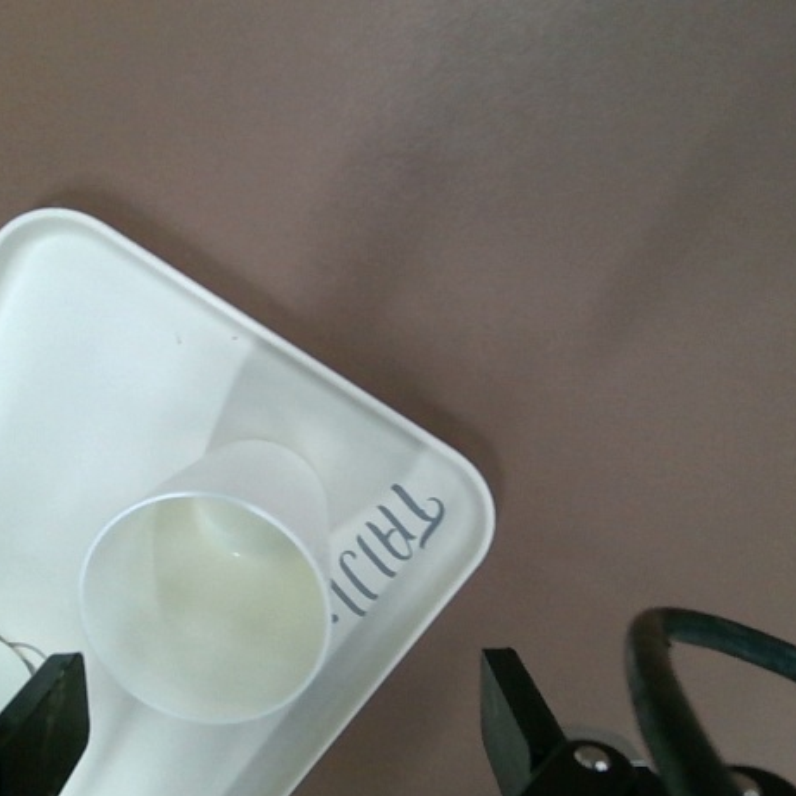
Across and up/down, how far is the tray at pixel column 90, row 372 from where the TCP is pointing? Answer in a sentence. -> You point straight at the tray at pixel column 90, row 372 after moving 82 millimeters to the left and 65 millimeters up.
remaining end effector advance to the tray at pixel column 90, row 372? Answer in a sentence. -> Along the tool axis, the tray at pixel column 90, row 372 sits beyond the tool tip by 111 millimeters.
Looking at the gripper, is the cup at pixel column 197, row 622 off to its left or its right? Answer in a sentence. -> Measured against the claw, the cup at pixel column 197, row 622 lies left.
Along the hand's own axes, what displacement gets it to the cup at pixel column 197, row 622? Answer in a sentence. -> Measured from the fingertips in the gripper's frame, the cup at pixel column 197, row 622 lies 34 millimeters to the left, 20 millimeters down and 68 millimeters forward.
